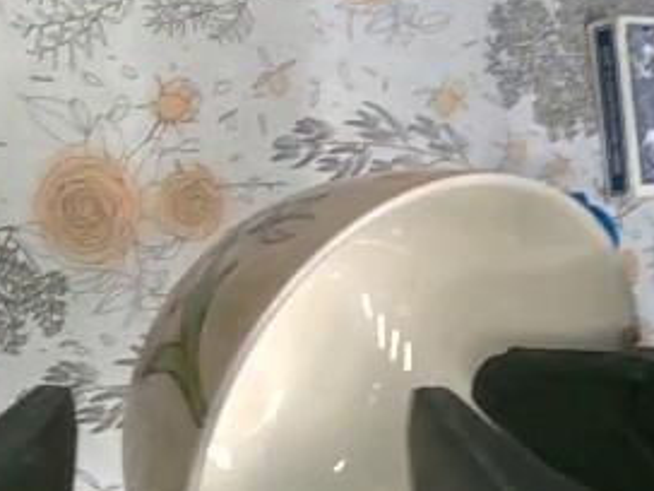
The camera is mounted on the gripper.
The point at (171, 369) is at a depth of 17.9 centimeters.
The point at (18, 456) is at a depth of 11.0 centimeters.
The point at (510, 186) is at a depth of 19.9 centimeters.
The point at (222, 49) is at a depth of 40.3 centimeters.
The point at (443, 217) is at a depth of 21.4 centimeters.
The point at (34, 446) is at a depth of 11.7 centimeters.
